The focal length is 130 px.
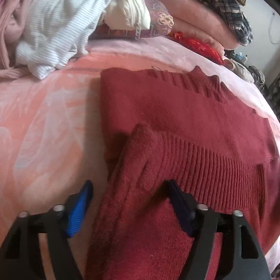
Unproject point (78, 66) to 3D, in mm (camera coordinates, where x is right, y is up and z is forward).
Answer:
(-127, 159, 230)

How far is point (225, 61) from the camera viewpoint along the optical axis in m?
0.523

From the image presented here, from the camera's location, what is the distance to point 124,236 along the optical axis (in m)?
0.083

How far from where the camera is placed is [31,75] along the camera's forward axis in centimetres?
19.7

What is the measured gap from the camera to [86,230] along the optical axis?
96 millimetres

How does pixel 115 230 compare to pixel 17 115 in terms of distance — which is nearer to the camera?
pixel 115 230

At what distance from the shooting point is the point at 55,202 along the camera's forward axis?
0.101 m

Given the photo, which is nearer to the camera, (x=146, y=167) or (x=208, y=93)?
(x=146, y=167)

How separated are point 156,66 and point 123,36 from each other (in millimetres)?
197

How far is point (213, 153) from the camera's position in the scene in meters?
0.151

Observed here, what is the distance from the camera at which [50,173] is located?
115mm

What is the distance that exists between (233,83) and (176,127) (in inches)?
18.34

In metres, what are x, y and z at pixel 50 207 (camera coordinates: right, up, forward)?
(-0.088, -0.067, 0.097)

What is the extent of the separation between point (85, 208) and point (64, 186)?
4.1 centimetres

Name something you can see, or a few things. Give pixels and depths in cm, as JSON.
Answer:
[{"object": "pink blanket", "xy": [22, 133], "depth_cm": 12.9}]

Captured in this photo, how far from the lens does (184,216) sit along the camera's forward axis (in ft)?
0.240

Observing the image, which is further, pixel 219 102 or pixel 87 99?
pixel 219 102

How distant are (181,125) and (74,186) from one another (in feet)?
0.470
